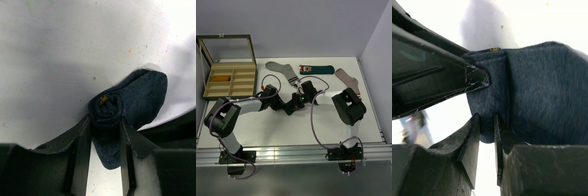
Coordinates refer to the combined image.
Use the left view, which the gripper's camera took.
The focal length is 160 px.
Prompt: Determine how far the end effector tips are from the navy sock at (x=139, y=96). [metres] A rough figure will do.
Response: 0.05

